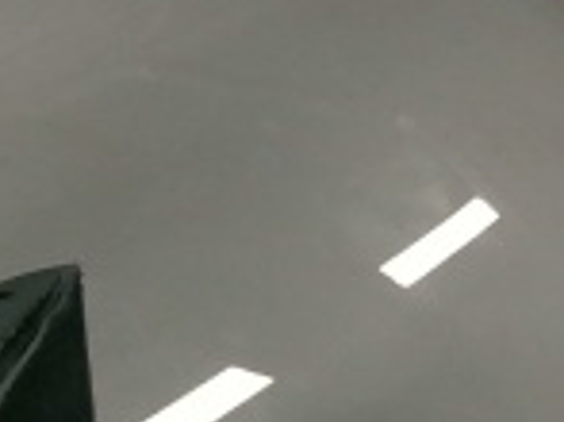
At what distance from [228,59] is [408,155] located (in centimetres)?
4.7

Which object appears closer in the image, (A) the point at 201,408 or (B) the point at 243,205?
(A) the point at 201,408

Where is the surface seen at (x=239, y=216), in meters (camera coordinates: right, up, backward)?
(-0.008, -0.001, -0.170)

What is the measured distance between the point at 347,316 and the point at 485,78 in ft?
0.248

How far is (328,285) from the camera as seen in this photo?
0.162 meters

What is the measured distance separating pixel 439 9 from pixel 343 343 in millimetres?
99

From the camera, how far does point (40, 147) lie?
0.175 m

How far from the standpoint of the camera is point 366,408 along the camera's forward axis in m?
0.148

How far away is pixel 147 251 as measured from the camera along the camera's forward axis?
16.3 centimetres

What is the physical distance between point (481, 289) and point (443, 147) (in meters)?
0.037

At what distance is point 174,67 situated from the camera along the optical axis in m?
0.191

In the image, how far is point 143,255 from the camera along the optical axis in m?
0.163

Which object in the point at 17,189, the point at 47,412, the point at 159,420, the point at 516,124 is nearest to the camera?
the point at 47,412

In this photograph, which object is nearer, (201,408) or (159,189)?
(201,408)

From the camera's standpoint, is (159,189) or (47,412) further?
(159,189)

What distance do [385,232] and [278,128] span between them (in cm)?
3.4

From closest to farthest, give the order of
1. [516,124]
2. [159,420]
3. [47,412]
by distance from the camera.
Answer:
[47,412]
[159,420]
[516,124]

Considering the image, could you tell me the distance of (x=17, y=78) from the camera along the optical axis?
185 millimetres

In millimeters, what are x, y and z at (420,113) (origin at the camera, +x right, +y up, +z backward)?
(32, 22, -191)

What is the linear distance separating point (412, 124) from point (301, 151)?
0.090 ft

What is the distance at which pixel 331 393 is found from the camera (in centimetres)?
15.0

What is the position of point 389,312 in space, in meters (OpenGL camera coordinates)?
(0.021, -0.020, -0.160)

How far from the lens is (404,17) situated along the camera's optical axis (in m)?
0.209
